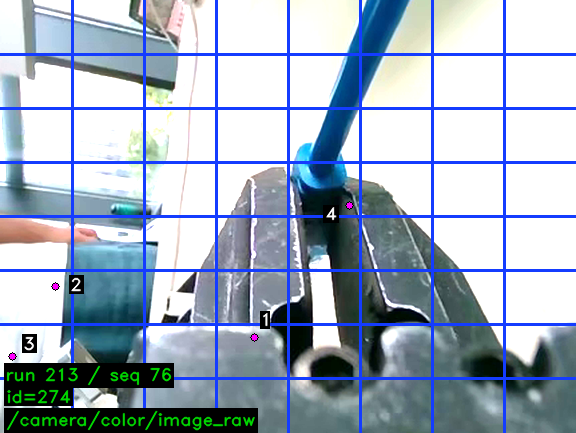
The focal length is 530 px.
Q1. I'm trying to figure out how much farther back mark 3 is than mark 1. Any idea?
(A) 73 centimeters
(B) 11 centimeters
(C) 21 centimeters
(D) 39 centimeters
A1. (A)

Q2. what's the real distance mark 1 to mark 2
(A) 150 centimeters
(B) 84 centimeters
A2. (B)

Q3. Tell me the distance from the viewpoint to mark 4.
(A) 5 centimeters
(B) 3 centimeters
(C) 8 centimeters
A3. (C)

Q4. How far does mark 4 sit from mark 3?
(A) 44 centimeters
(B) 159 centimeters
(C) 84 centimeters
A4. (C)

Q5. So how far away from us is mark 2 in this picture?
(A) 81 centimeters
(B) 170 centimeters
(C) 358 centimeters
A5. (A)

